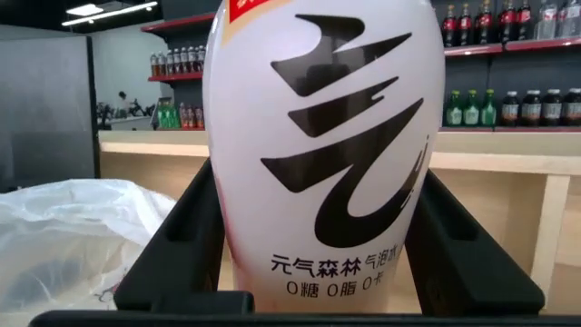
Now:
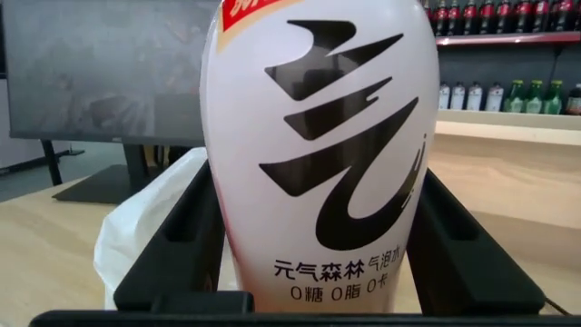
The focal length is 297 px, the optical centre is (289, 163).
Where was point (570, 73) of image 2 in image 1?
[502, 81]
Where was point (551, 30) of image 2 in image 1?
[477, 43]
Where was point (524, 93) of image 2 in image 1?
[462, 103]
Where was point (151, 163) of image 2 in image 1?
hidden
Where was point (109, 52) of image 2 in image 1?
out of view
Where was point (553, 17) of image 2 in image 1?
[478, 31]
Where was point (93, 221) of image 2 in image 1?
out of view
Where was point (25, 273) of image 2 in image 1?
out of view
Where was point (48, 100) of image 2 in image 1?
out of view
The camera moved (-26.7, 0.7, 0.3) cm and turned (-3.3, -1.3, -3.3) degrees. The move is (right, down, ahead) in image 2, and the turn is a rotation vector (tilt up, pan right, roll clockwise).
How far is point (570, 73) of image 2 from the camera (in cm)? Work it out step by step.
Match in image 1: (502, 81)
Lens distortion: small
Without the rotation = (502, 81) rotated by (3.3, 1.3, 3.3) degrees = (521, 74)
Parallax in x = 521 - 570 = -49 px
Pixels from centre = 521 - 289 = 232 px
Depth = (focal length * move right - pixels from centre * move ahead) / parallax = (297 * (-26.7) - 232 * 0.3) / (-49) = (-7929.9 - 69.6) / (-49) = -7999.5 / (-49) = 163.3 cm
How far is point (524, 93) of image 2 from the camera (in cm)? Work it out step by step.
Match in image 1: (462, 103)
Lens distortion: small
Without the rotation = (462, 103) rotated by (3.3, 1.3, 3.3) degrees = (477, 95)
Parallax in x = 477 - 524 = -47 px
Pixels from centre = 477 - 289 = 188 px
Depth = (focal length * move right - pixels from centre * move ahead) / parallax = (297 * (-26.7) - 188 * 0.3) / (-47) = (-7929.9 - 56.4) / (-47) = -7986.3 / (-47) = 169.9 cm
